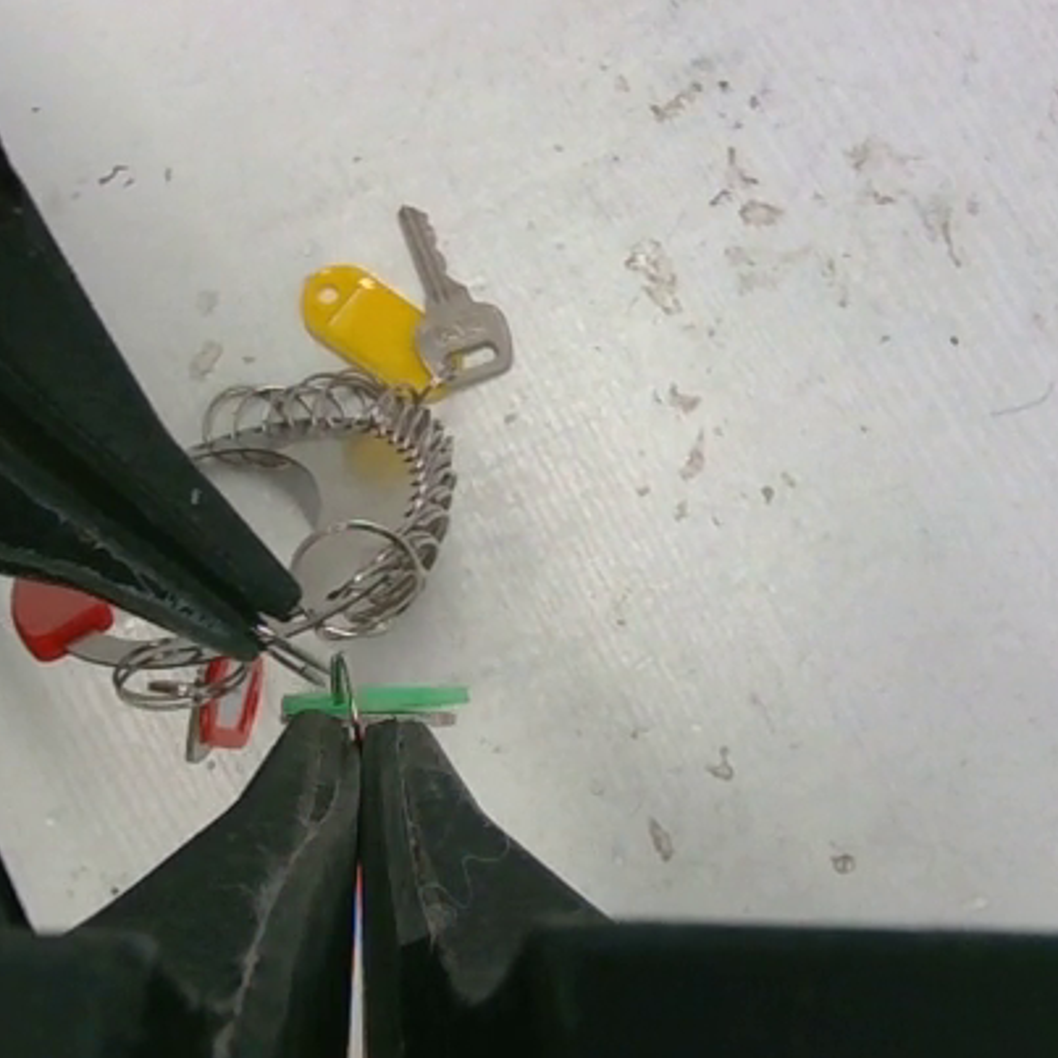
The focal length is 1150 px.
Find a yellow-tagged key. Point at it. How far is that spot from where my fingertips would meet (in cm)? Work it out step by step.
Where the fingertips would meet: pixel (357, 736), depth ≈ 14.9 cm
Yellow-tagged key: pixel (360, 321), depth ≈ 30.7 cm
Forward = object depth − fingertip depth = 30.7 − 14.9 = 15.8 cm
Right of the fingertips ≈ -0.2 cm
Down from the fingertips ≈ -9.2 cm
Straight-line distance = √(forward² + right² + down²) = √(15.8² + (-0.2)² + (-9.2)²) = 18.3 cm
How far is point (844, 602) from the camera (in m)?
0.288
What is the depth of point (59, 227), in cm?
32.1
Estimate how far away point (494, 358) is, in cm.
30.5
